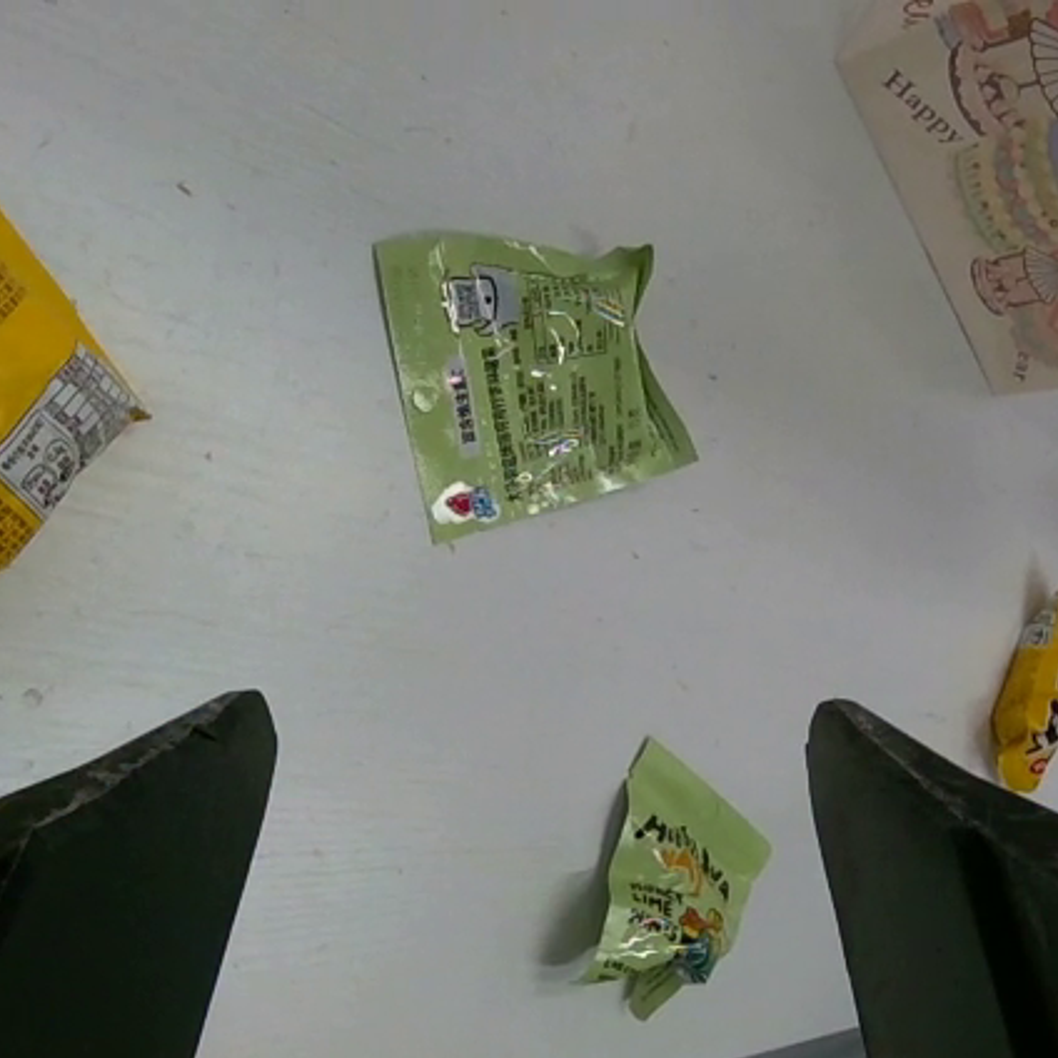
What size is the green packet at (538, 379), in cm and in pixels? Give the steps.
Real size: about 8.6 cm
Edge pixels: (508, 240), (565, 504)
Size in the image = sqrt((565 - 508)^2 + (504 - 240)^2) = 270 px
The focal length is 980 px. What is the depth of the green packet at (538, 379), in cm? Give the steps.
Distance = focal length * real size / size in the image = 980 * 8.6 / 270 = 31.2 cm
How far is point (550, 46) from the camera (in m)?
0.324
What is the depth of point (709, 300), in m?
0.382
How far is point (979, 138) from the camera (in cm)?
43.1
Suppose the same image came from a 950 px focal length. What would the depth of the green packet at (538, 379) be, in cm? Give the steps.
Distance = focal length * real size / size in the image = 950 * 8.6 / 270 = 30.3 cm
